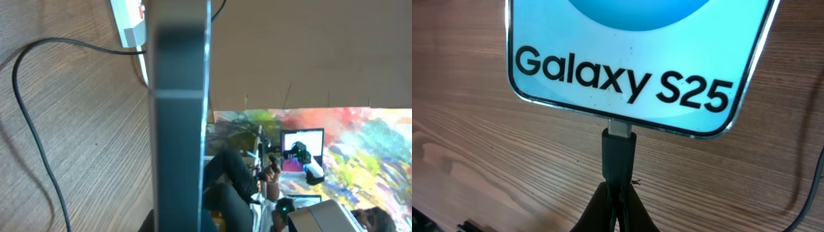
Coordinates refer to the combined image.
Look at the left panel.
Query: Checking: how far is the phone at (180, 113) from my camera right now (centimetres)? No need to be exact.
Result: 5 cm
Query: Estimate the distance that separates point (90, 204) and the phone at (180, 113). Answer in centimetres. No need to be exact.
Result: 38 cm
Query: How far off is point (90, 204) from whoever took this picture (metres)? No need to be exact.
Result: 0.39 m
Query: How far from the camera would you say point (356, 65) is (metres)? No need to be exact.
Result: 0.82 m
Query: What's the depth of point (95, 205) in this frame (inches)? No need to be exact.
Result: 16 in
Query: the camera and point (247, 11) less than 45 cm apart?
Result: No
